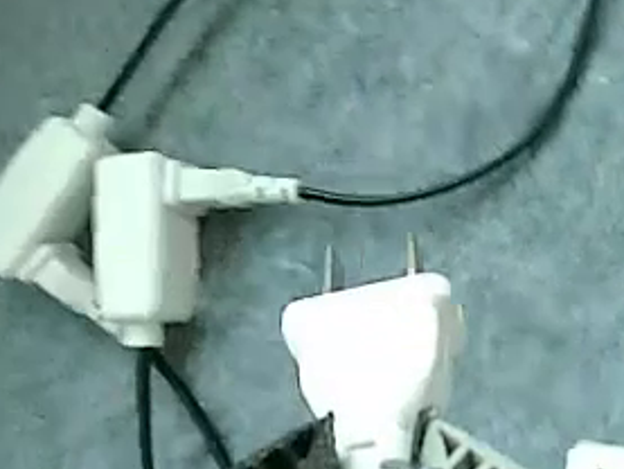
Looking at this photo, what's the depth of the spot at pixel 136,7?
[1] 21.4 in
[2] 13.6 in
2
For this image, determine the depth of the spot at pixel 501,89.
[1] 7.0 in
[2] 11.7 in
2
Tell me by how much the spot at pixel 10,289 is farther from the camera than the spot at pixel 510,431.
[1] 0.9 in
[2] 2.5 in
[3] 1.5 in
2
